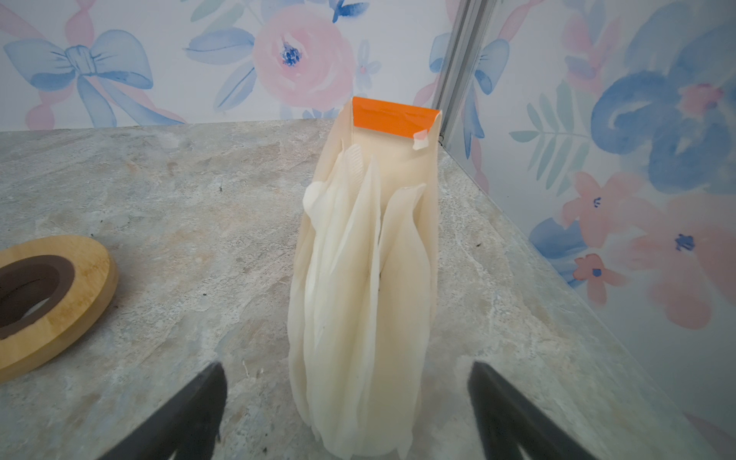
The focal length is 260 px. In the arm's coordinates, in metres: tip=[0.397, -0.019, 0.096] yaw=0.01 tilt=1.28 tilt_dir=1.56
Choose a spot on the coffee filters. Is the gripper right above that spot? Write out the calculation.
Coffee filters: pixel (358, 298)
Where the gripper would land: (339, 411)
Error right in the picture ≈ 0.005 m
Error up in the picture ≈ 0.029 m
Picture right, in the arm's axes = (cos(yaw), sin(yaw)) = (cos(0.01), sin(0.01)) = (1.000, 0.010)
Picture up, in the arm's axes = (-sin(yaw), cos(yaw)) = (-0.010, 1.000)
Move = error right × picture right + error up × picture up = 0.005 × (1.000, 0.010) + 0.029 × (-0.010, 1.000) = (0.005, 0.029) m
Goal = tip + move = (0.397, -0.019) + (0.005, 0.029) = (0.402, 0.010) m
Length of the move = √(0.005² + 0.029²) = 0.029 m
Lined up (within 0.02 m)? 0.029 ≥ 0.02, so no
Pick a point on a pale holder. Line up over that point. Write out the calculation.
Pale holder: pixel (426, 239)
Where the gripper would land: (339, 411)
Error right in the picture ≈ 0.034 m
Error up in the picture ≈ 0.047 m
Picture right, in the arm's axes = (cos(yaw), sin(yaw)) = (cos(0.01), sin(0.01)) = (1.000, 0.010)
Picture up, in the arm's axes = (-sin(yaw), cos(yaw)) = (-0.010, 1.000)
Move = error right × picture right + error up × picture up = 0.034 × (1.000, 0.010) + 0.047 × (-0.010, 1.000) = (0.034, 0.047) m
Goal = tip + move = (0.397, -0.019) + (0.034, 0.047) = (0.431, 0.028) m
Length of the move = √(0.034² + 0.047²) = 0.058 m
Lined up to begin with (within 0.02 m)? 0.058 ≥ 0.02, so no
